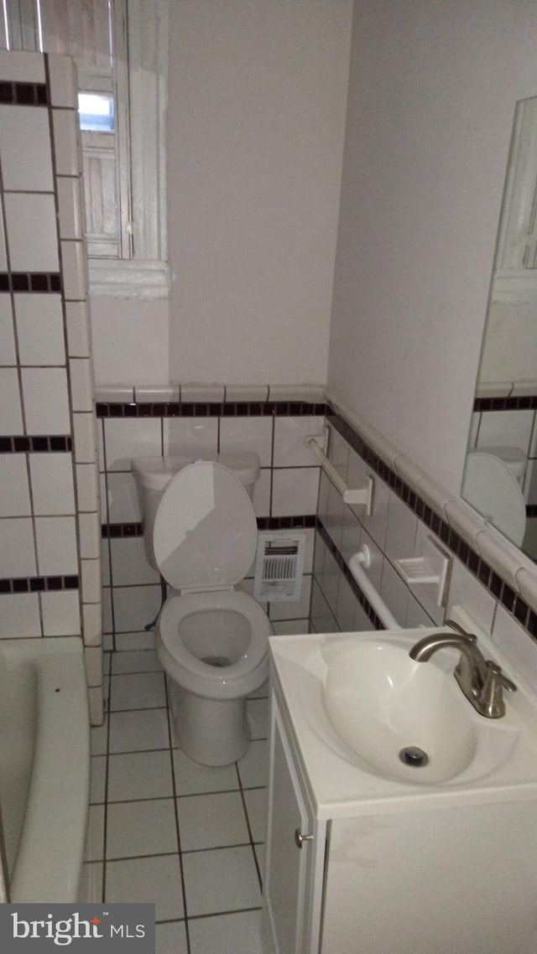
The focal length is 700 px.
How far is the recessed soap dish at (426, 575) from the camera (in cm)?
153.2
